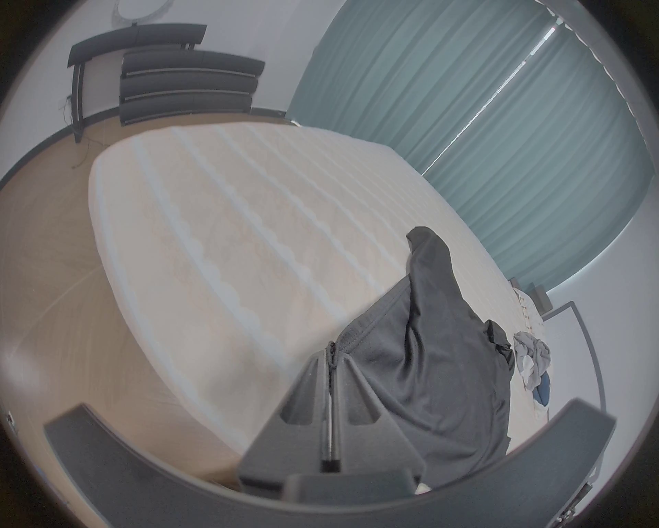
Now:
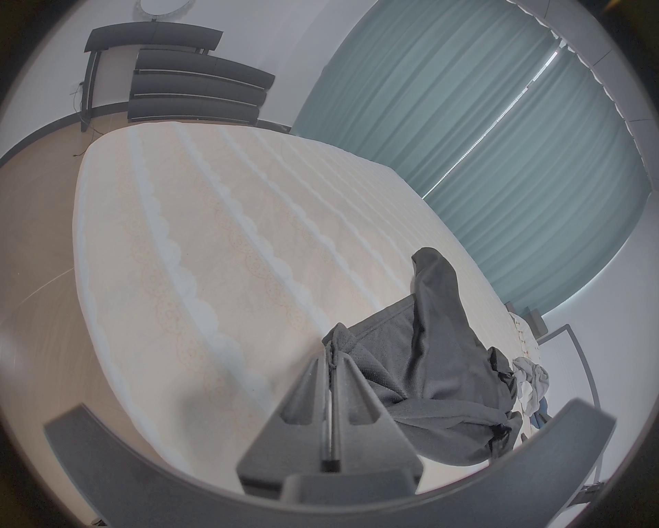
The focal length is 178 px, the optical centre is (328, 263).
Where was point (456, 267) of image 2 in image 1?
[450, 244]
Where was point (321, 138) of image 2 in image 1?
[317, 119]
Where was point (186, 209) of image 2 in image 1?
[201, 210]
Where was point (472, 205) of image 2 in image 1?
[473, 180]
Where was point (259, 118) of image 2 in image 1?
[253, 105]
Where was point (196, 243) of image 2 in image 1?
[214, 238]
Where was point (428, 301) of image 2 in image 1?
[422, 278]
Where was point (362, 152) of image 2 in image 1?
[360, 131]
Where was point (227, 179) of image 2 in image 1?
[231, 179]
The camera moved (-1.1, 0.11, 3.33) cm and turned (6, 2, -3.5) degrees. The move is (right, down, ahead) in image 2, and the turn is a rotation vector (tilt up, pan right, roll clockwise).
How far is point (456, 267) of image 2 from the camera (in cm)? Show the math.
Same point in image 1: (450, 244)
Lens distortion: too large to triangulate
Estimated depth ≈ 54.8 cm
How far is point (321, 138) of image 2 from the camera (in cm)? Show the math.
Same point in image 1: (317, 119)
Lens distortion: too large to triangulate
Estimated depth ≈ 165.6 cm
